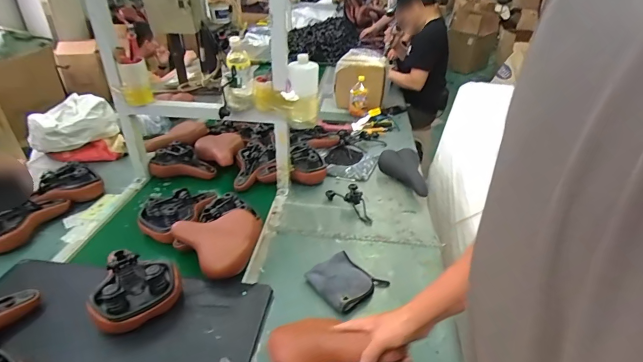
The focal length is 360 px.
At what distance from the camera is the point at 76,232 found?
3.626ft

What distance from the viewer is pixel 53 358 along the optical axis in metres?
0.718

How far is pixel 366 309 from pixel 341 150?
2.475ft

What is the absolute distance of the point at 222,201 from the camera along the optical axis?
1116 mm

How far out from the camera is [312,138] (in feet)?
4.982

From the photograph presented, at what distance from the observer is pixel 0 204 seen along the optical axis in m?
1.254

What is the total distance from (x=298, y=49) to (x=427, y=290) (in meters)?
2.545

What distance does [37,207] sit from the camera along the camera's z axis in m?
1.122

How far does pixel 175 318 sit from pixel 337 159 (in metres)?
0.839

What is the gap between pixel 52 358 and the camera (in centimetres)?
71.8

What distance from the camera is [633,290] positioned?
161 mm

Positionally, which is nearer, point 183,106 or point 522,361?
point 522,361

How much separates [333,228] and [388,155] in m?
0.409

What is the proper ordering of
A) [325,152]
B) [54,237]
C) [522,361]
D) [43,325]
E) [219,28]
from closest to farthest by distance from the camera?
[522,361] → [43,325] → [54,237] → [325,152] → [219,28]

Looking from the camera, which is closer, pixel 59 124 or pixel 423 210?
pixel 423 210

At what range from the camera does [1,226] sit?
1.037 m

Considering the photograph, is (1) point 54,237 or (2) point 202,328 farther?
(1) point 54,237

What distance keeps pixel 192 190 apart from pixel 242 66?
55.5 cm

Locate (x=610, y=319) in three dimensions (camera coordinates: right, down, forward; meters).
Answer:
(0.136, 0.066, 0.170)

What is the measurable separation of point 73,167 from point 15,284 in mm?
508

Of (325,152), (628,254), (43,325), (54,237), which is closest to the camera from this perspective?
(628,254)

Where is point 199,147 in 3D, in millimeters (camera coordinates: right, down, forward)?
(-484, -134, 1430)

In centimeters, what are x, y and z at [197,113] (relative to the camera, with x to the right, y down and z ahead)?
(-42.4, -23.1, 122.8)
